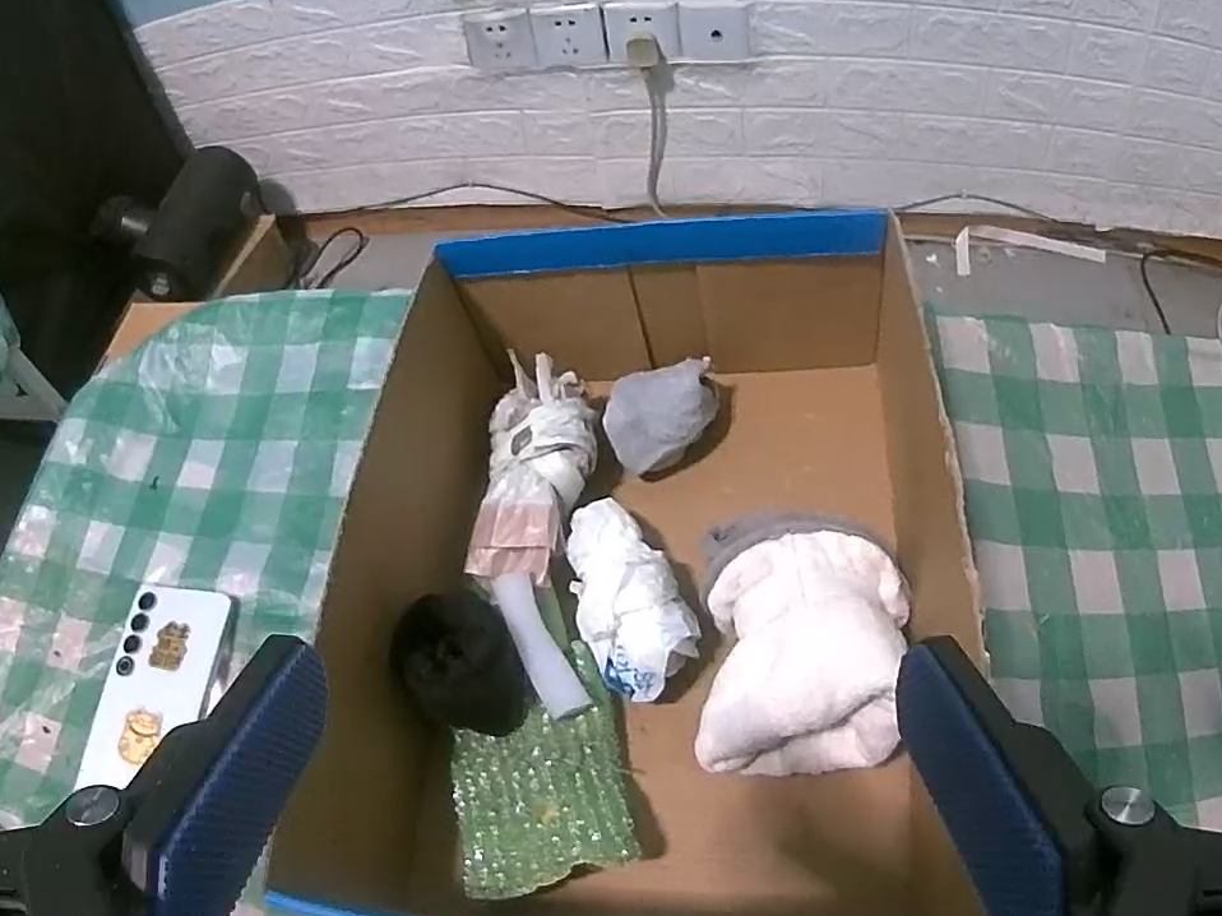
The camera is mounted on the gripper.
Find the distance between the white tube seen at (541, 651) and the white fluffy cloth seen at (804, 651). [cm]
11.4 cm.
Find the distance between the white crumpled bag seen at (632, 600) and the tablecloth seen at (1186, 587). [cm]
29.8 cm.
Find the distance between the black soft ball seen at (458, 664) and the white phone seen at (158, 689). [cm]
20.2 cm.
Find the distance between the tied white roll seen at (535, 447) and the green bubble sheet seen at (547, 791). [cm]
15.8 cm.
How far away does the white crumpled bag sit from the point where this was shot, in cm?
31.3 cm.
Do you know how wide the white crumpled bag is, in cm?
4.5 cm.
